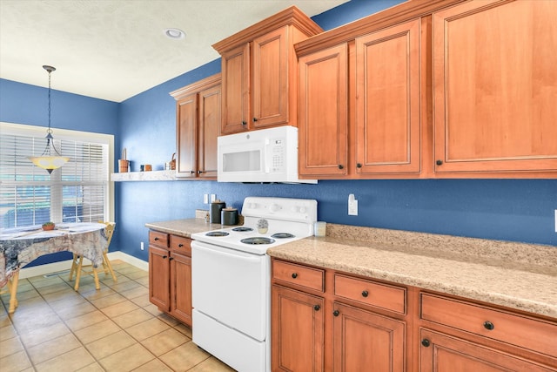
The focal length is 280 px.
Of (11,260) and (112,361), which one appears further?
(11,260)

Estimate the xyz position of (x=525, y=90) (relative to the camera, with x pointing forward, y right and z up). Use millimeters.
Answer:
(1296, 1137, 441)

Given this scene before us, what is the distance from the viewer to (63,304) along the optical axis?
125 inches

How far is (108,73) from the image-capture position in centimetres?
368

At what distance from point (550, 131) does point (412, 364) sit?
1.23m

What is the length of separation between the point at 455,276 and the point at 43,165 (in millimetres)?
4214

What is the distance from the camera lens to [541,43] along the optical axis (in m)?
1.26

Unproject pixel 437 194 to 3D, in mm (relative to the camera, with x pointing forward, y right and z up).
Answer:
(1819, 1028, -56)

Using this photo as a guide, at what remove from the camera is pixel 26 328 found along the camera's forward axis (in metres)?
2.67

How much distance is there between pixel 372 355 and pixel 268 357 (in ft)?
2.43

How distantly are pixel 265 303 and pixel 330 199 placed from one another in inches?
37.8

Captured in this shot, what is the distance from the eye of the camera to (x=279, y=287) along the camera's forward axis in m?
1.82

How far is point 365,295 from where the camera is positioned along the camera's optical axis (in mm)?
1447

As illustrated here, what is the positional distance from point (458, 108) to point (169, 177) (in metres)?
3.20

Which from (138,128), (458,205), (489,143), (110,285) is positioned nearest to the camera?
(489,143)

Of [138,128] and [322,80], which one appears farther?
[138,128]

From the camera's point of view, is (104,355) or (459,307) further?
(104,355)

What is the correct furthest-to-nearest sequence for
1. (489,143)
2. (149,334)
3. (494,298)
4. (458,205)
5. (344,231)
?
(149,334) > (344,231) > (458,205) > (489,143) > (494,298)

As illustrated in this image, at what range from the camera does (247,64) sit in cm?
230

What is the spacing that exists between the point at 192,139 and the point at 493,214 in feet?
8.73

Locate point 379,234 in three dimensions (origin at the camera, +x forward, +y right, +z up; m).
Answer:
(2.02, 0.73, -0.35)

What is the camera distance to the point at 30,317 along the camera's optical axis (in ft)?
9.46

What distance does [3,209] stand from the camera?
386 cm
